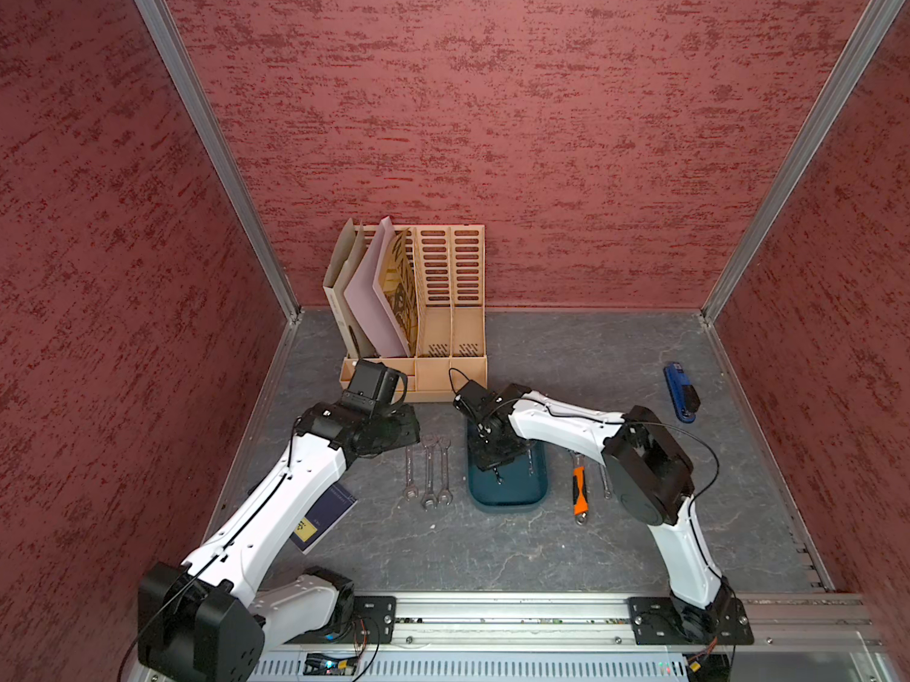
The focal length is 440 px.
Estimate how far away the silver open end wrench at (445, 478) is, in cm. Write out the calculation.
True size ≈ 11.2 cm
Edges: (445, 451), (445, 505)
Size in pixels = 505 - 451 = 54 px
Depth = focal length * true size / size in pixels = 440 * 11.2 / 54 = 91.3 cm
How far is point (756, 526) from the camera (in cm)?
86.5
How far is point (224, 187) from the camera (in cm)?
94.8
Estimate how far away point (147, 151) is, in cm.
73.3
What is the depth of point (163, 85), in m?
0.77
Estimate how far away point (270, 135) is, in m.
0.89
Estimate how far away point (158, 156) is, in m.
0.75
